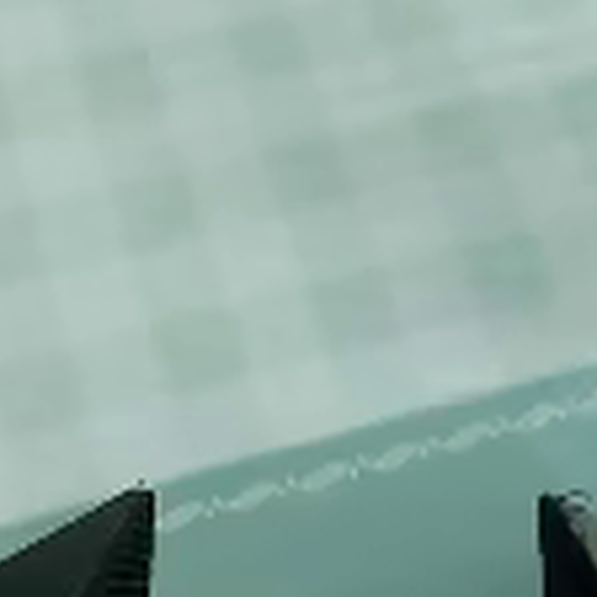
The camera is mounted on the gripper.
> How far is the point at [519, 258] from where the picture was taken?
In camera coordinates, the point at [519, 258] has a depth of 0.624 metres.
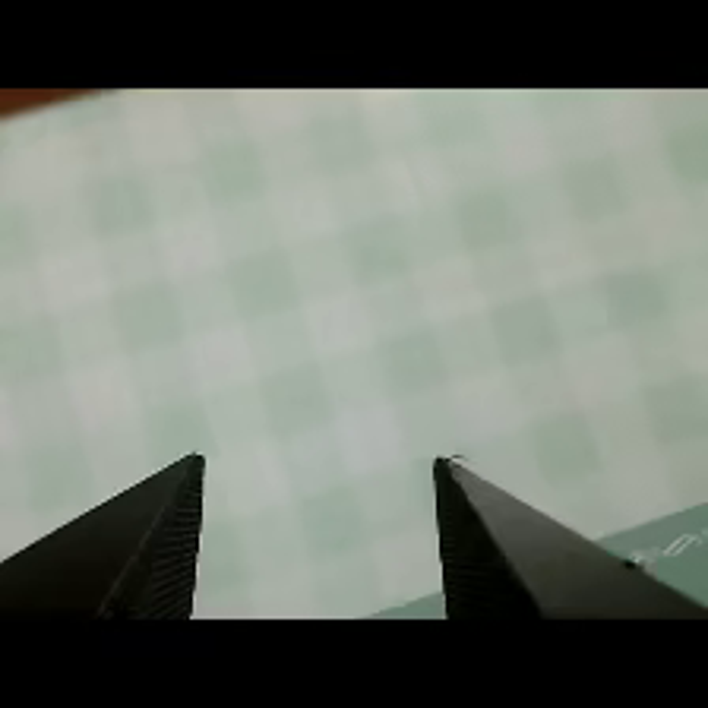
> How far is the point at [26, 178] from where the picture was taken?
In camera coordinates, the point at [26, 178] has a depth of 0.503 metres.
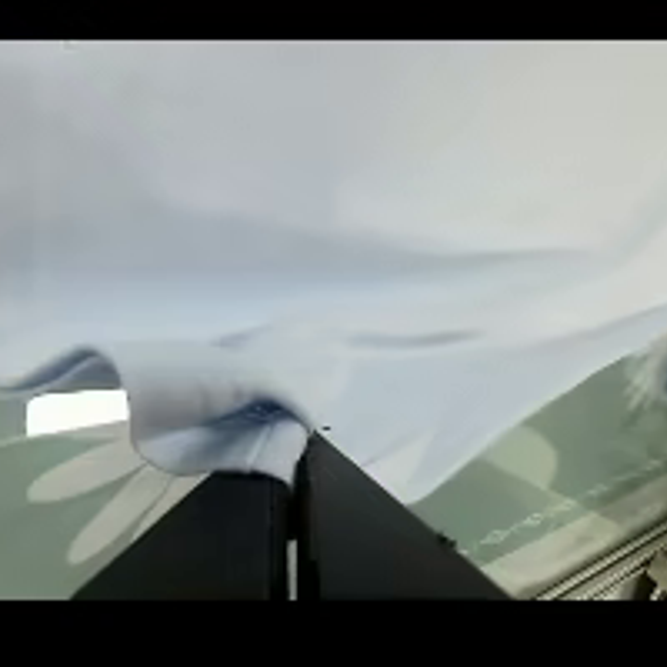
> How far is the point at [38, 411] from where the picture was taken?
In camera coordinates, the point at [38, 411] has a depth of 0.180 metres.
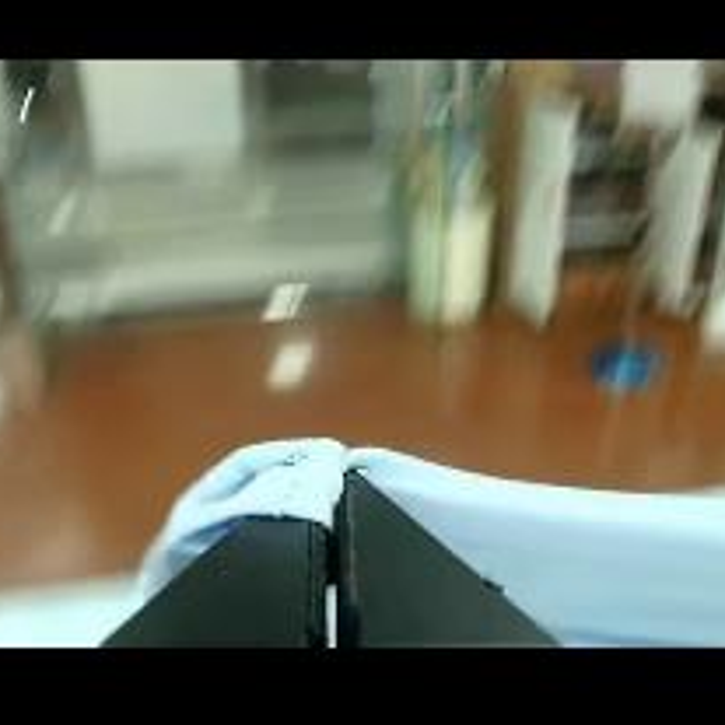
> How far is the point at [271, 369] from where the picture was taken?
In camera coordinates, the point at [271, 369] has a depth of 1.335 metres.
